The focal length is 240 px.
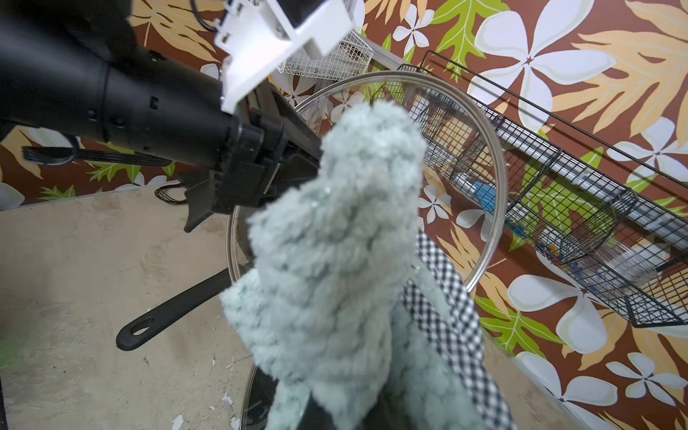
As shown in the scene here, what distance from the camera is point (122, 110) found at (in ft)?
0.410

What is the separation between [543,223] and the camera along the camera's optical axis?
508 millimetres

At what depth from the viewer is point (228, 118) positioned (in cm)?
15.1

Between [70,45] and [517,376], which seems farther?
[517,376]

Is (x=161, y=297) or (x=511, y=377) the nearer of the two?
(x=161, y=297)

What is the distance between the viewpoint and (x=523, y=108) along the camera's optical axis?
0.483 metres

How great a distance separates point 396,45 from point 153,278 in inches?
28.31

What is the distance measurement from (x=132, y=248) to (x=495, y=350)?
81.0cm

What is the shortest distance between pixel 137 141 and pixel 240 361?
361 millimetres

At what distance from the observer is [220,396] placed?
34.6 centimetres

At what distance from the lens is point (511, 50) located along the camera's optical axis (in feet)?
1.551

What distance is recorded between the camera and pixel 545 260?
52.7 cm

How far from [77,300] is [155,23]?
45.3 centimetres

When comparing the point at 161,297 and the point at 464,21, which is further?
the point at 464,21

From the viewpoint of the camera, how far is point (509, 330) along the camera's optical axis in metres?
0.612

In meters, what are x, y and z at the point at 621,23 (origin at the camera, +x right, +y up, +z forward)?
(0.438, 0.279, 0.377)

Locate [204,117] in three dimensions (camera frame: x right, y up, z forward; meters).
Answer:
(-0.082, 0.054, 0.144)

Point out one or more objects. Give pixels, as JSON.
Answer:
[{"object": "fluffy pale mint cloth", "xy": [335, 242]}]
